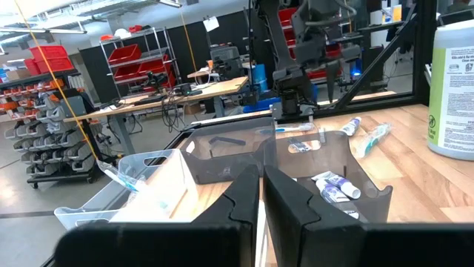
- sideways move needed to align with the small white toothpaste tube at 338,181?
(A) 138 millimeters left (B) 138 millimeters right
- B
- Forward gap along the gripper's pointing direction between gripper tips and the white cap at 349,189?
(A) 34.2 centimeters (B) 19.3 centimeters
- B
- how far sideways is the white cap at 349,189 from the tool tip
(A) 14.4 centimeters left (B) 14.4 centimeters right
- B
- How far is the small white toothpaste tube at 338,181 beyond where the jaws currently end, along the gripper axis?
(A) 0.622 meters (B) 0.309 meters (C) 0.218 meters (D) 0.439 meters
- C
